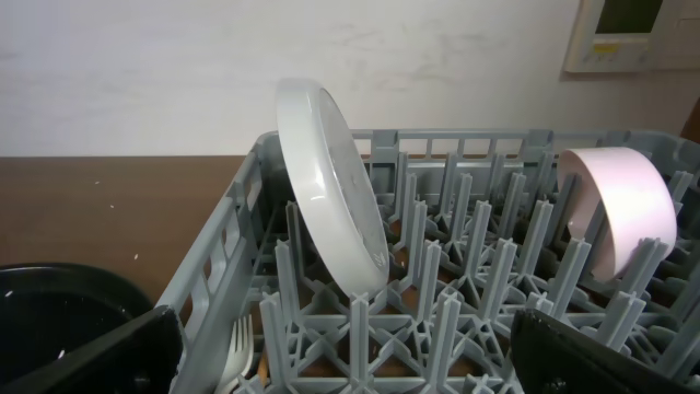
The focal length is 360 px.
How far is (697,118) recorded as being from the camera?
578 millimetres

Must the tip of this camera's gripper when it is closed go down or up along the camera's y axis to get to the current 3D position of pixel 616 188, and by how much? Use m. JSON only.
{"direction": "up", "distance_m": 0.041}

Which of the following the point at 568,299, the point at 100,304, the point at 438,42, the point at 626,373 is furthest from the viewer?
the point at 438,42

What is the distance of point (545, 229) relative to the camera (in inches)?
12.73

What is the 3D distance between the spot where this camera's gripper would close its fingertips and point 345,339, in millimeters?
198

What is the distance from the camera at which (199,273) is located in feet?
0.765

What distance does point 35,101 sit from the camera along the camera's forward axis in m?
0.581

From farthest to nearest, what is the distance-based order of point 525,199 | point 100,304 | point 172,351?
point 525,199 > point 100,304 > point 172,351

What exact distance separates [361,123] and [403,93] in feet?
0.273

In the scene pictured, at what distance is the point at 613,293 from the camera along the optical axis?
0.315 m

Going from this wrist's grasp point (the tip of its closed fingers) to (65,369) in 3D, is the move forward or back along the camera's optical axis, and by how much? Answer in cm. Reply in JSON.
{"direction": "back", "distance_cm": 3.5}

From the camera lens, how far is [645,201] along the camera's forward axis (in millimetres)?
278

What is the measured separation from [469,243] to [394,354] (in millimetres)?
126

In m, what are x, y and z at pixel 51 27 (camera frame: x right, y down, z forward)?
(-0.441, -0.253, 0.526)

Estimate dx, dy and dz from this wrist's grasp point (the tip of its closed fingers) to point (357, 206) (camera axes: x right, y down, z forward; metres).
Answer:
(0.008, -0.028, 0.155)

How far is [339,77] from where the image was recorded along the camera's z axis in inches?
22.13

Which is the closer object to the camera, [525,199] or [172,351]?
[172,351]

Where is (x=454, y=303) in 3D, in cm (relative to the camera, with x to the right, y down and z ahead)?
(6.2, 6.1, 20.2)

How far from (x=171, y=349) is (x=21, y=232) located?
0.498m

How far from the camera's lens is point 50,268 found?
33.1cm

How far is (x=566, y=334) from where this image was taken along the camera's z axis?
0.249 ft

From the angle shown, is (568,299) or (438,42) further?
(438,42)

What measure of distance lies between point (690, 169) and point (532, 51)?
0.857ft

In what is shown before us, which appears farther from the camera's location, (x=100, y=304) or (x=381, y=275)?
(x=100, y=304)

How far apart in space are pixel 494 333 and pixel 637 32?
20.35 inches

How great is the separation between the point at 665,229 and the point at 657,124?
449 mm

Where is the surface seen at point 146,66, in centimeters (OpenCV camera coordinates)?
(-31.6, -20.6, 55.4)
